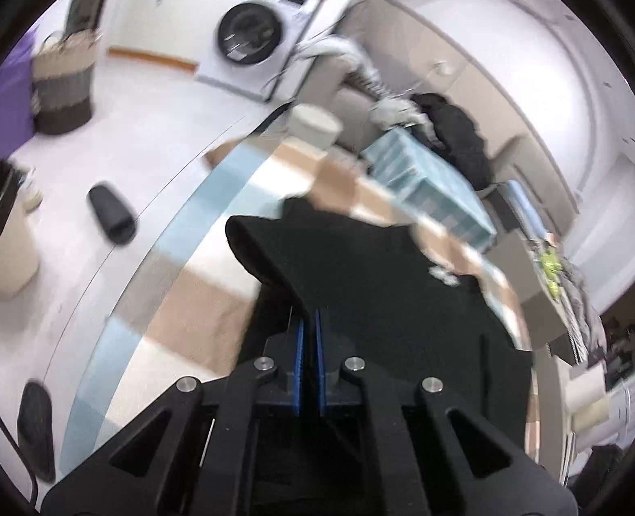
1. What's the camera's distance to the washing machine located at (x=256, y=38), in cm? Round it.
124cm
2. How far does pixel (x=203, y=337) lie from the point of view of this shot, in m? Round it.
0.17m
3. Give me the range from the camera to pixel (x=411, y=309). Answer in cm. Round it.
25cm
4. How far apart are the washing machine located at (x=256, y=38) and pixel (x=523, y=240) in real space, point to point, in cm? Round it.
208cm
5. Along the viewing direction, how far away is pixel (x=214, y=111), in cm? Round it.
129cm
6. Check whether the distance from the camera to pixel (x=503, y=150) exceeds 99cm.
Yep
